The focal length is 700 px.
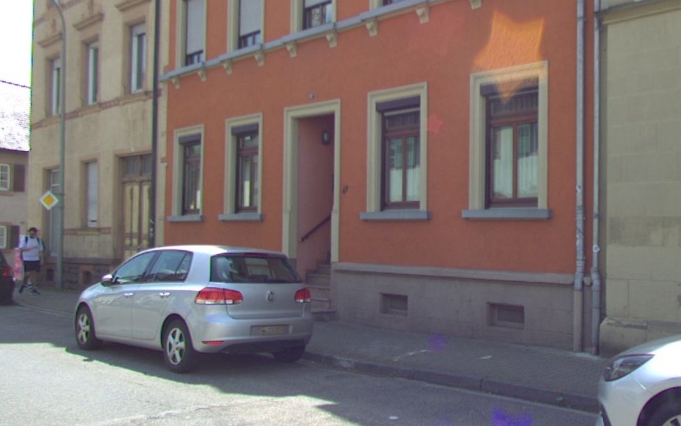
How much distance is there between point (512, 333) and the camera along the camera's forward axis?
377 inches

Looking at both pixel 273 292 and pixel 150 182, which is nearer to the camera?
pixel 273 292

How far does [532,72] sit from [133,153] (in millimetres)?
12072

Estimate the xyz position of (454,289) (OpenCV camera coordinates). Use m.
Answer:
(1.72, 1.11, 10.40)

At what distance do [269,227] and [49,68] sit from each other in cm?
1270

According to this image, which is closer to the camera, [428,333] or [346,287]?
[428,333]

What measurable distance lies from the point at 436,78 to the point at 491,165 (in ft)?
5.54

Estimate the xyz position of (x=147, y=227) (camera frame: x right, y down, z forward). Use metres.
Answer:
(-4.77, 0.37, 18.48)

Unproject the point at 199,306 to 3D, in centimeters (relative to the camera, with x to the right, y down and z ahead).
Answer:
(-156, 103, 819)

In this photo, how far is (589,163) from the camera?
8804 millimetres

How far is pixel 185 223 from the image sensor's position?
16623 mm

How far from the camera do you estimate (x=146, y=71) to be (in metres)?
18.3

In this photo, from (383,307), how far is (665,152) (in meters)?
5.34

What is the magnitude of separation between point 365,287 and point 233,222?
4.21 meters

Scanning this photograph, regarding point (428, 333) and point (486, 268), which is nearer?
point (486, 268)

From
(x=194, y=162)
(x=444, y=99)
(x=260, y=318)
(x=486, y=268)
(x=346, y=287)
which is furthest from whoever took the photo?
(x=194, y=162)

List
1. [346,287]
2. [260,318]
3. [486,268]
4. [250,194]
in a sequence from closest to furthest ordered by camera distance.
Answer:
[260,318], [486,268], [346,287], [250,194]

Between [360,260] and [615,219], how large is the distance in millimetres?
4898

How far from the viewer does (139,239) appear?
18.8 metres

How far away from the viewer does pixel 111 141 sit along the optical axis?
19.7 m

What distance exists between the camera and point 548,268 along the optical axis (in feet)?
30.3

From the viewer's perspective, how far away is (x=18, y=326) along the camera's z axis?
13.8 meters

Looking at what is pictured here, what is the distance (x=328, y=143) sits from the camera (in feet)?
46.6
